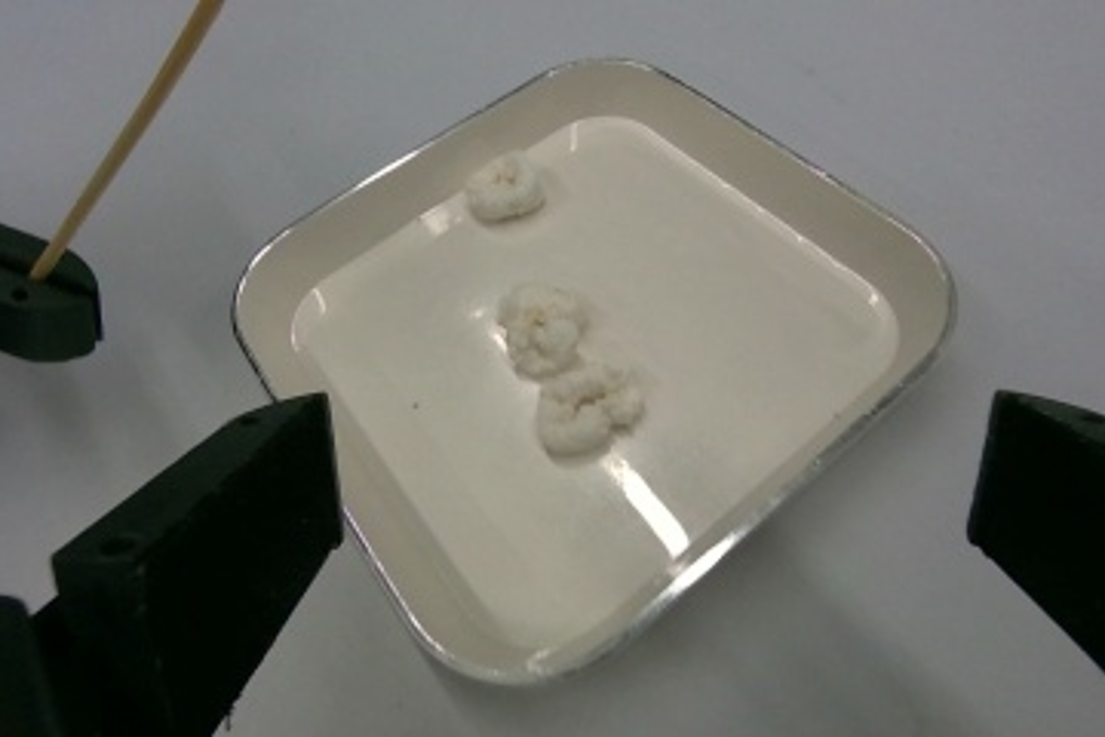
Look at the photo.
Of left or right, which half of the picture contains the part of the shallow white tray seen at 765,293?
Answer:
right
Suppose the shallow white tray seen at 765,293 gets bumped leftward in the photo. Does that move it toward the centre?
Answer:
yes
